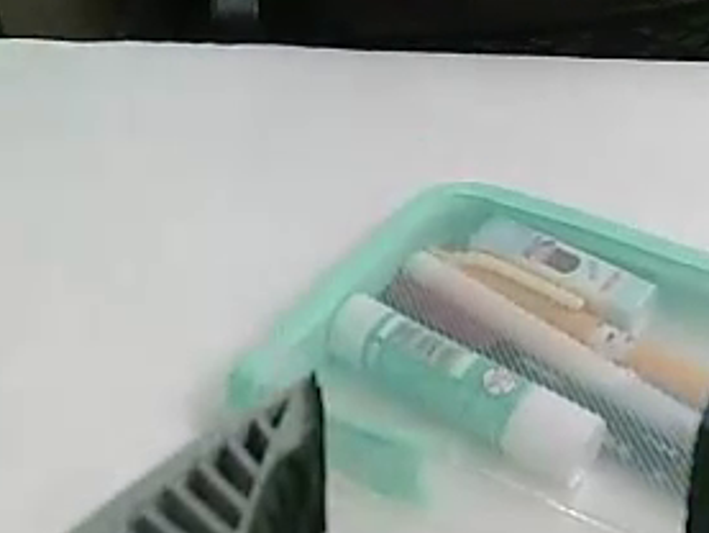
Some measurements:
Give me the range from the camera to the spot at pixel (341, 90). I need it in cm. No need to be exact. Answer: 45 centimeters
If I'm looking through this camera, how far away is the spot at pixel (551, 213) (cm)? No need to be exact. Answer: 38 centimeters
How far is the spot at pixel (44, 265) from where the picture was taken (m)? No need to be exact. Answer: 0.39 meters
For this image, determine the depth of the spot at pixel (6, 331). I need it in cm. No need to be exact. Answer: 37 centimeters
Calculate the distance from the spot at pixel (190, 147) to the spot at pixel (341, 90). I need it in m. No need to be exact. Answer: 0.06 meters
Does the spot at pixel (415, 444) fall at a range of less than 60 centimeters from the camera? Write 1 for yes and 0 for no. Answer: 1
